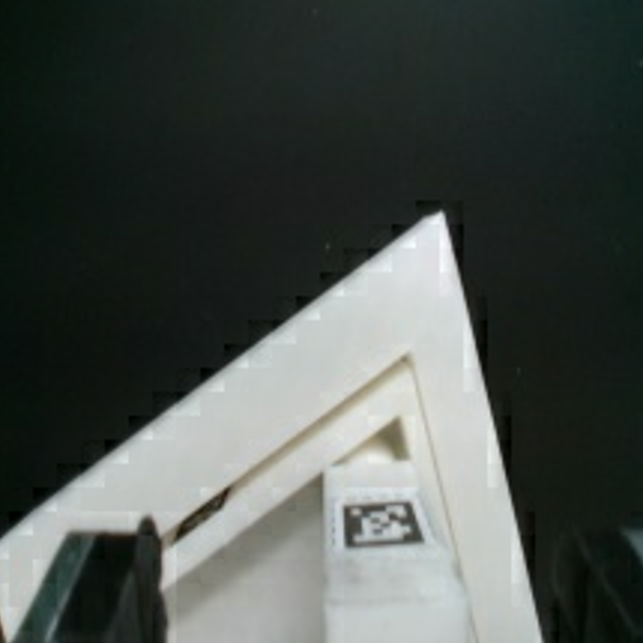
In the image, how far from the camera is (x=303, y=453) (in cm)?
16.2

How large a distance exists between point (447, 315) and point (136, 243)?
12.0 cm

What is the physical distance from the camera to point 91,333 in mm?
189

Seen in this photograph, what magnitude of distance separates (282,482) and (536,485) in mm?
104

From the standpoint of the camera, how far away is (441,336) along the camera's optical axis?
0.16m

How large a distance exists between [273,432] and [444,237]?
69 millimetres

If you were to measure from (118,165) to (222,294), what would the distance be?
0.162 ft

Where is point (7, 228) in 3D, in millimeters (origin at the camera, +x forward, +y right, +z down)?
(188, -124, -21)

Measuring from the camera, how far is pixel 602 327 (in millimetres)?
188

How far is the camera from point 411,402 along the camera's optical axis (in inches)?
6.30

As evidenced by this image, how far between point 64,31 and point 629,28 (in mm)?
221

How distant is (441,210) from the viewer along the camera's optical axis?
18.7 centimetres

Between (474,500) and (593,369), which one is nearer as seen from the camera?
(474,500)

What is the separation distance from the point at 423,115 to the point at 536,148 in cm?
4.5

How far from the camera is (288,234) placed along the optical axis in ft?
0.61

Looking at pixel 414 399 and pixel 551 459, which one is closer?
pixel 414 399

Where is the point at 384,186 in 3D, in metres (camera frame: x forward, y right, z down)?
(0.186, 0.025, -0.030)

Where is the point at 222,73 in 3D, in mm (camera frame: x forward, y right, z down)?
(185, -39, -55)

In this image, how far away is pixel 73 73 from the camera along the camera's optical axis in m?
0.18

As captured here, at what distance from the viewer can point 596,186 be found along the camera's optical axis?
18.6 centimetres

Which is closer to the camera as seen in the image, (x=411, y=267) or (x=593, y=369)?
(x=411, y=267)
